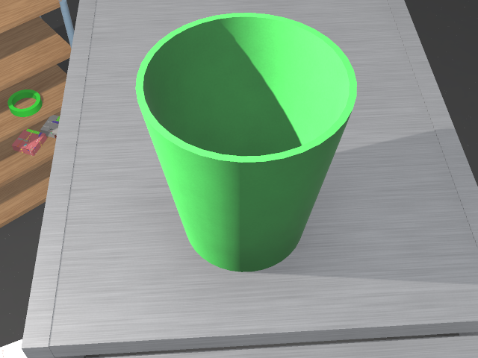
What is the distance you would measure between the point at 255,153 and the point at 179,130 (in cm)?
5.2

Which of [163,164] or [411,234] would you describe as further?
[411,234]

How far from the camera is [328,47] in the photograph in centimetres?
26.6

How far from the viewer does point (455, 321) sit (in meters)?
0.292

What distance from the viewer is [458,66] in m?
2.641

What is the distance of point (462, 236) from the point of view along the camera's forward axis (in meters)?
0.323

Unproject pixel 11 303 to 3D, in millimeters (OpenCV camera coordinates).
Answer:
(-711, 389, 1927)

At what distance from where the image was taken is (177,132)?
0.296 metres

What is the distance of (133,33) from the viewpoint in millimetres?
430

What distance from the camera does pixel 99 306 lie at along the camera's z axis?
0.974ft

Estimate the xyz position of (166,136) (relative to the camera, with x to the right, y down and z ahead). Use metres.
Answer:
(-0.027, -0.016, 0.231)

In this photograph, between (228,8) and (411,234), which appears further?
(228,8)

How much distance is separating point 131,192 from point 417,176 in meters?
0.160

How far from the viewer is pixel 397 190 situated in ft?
1.123

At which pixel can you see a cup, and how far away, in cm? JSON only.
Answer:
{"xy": [245, 112], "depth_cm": 31.4}

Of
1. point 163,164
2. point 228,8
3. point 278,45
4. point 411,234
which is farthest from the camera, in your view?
point 228,8

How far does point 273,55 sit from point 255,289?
11.4cm

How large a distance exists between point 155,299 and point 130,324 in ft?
0.056
